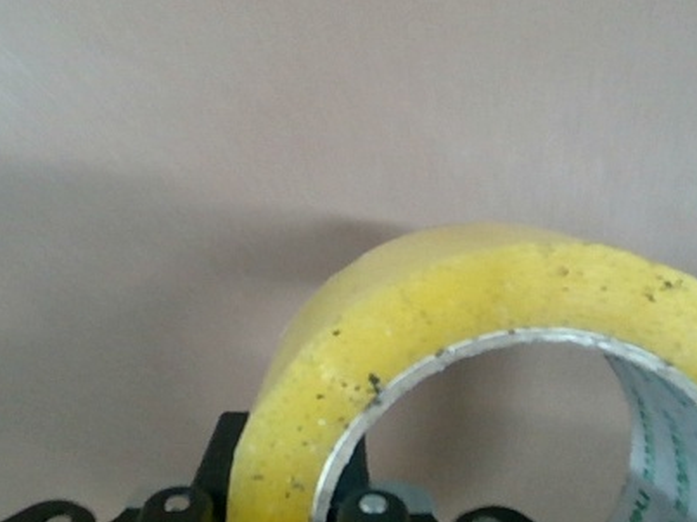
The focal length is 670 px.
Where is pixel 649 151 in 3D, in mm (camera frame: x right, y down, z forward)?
(105, -38, 233)

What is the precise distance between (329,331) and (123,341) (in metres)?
0.145

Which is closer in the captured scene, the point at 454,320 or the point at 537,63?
the point at 454,320

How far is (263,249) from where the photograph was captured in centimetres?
23.3

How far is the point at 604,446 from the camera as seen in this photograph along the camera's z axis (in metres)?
0.244

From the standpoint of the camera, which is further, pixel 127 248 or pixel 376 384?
pixel 127 248

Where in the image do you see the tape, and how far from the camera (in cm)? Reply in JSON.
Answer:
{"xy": [533, 408], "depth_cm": 24.1}

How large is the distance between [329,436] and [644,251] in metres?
0.165

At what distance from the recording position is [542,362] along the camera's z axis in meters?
0.240

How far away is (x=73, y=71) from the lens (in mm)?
224

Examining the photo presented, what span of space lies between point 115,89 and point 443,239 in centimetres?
14.3

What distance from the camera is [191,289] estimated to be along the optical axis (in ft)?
0.766

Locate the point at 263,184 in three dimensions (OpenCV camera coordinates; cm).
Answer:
(-2.9, -2.7, 23.0)

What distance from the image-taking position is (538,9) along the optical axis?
0.227 meters

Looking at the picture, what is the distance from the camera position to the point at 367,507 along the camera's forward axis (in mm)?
120

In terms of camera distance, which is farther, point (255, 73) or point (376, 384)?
point (255, 73)

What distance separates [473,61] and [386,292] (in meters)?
0.143

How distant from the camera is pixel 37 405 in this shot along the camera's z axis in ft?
0.775
